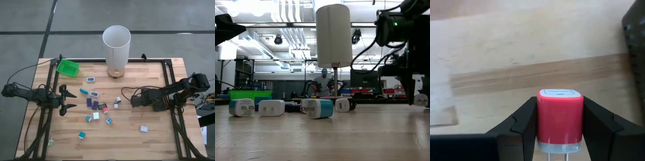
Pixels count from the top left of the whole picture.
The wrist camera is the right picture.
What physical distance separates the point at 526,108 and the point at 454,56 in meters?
0.083

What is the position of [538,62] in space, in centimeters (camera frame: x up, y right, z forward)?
(1.5, 0.1, 12.1)

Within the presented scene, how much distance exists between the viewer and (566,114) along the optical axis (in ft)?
0.273

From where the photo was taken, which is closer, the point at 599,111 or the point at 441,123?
the point at 599,111

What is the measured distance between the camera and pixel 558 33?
117 millimetres

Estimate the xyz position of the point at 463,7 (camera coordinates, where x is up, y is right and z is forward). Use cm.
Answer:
(5.9, -5.9, 12.0)

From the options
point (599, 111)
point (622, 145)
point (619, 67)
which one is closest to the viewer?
point (622, 145)

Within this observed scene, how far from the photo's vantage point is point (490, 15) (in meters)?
0.119

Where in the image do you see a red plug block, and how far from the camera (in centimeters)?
(560, 117), 8.3 centimeters

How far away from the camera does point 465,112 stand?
5.14 inches

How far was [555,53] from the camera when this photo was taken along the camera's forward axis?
0.390 ft

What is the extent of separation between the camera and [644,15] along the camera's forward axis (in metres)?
0.075

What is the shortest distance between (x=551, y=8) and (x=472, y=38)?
0.068 m

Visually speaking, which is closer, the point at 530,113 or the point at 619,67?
the point at 530,113

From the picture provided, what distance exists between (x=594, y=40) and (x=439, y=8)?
0.128m

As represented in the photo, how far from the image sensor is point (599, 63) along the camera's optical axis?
0.117m

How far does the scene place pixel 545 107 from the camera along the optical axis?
84mm

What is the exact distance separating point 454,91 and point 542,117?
3.42 inches
